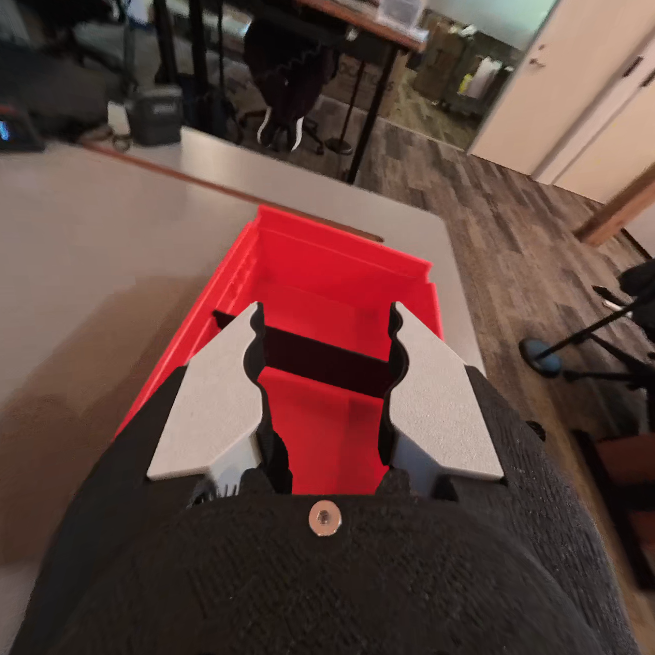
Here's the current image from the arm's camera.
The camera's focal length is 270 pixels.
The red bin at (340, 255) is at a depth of 13.2 inches.
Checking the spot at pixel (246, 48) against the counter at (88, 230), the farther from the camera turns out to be the spot at pixel (246, 48).
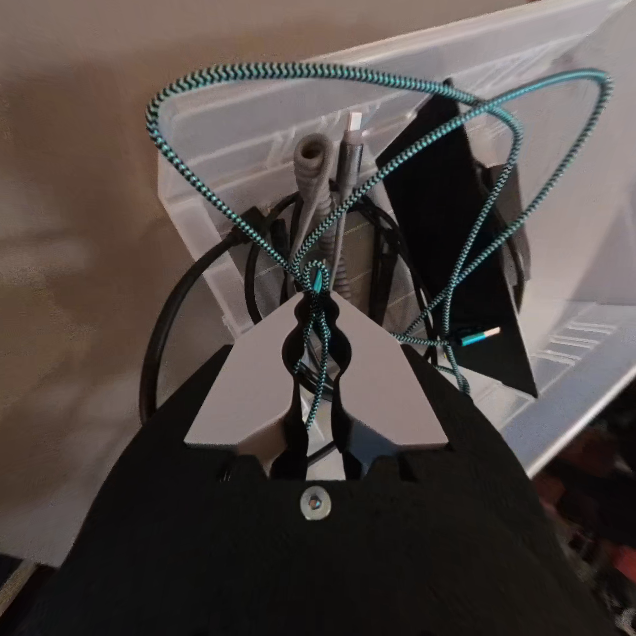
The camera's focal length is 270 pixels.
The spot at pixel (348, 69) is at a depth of 3.6 inches.
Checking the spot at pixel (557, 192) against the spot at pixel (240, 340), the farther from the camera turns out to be the spot at pixel (557, 192).
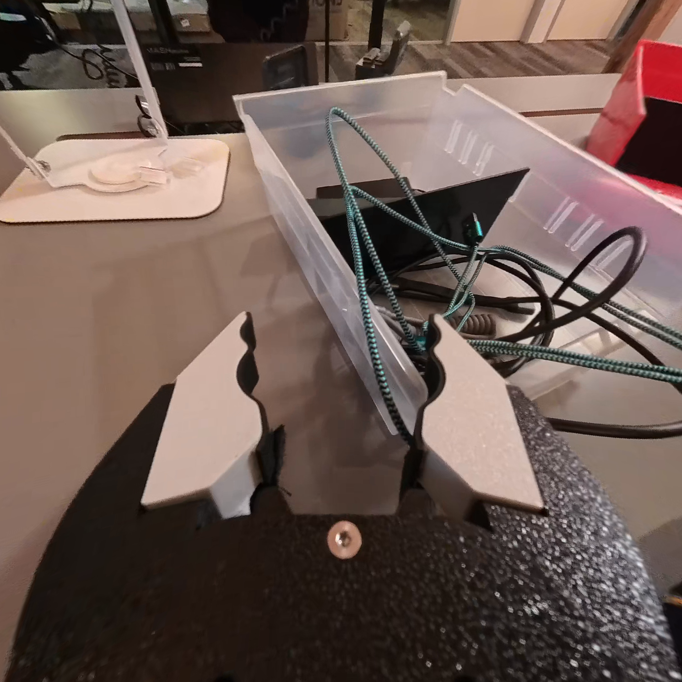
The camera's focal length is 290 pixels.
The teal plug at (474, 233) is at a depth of 9.4 inches.
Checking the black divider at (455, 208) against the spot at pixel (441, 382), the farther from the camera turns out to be the black divider at (455, 208).
